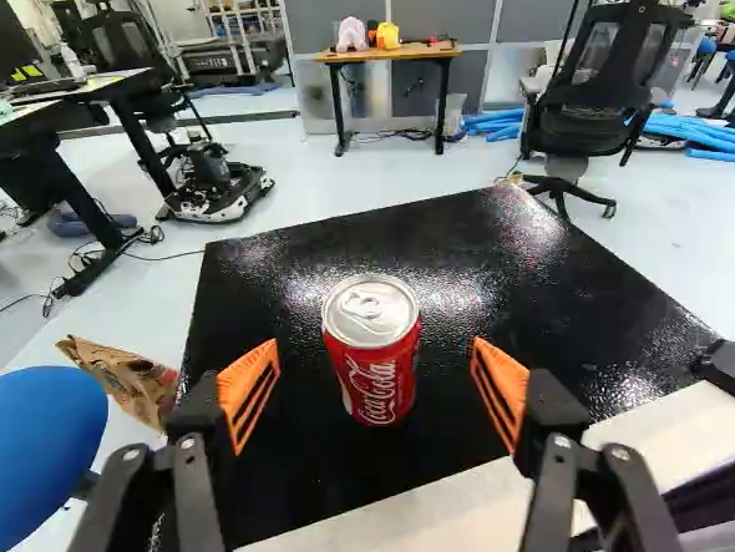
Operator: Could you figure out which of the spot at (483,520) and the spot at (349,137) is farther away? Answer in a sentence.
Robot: That would be the spot at (349,137).
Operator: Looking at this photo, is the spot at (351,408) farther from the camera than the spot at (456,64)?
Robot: Nope.
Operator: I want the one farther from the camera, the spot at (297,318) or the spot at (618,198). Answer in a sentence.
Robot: That's the spot at (618,198).
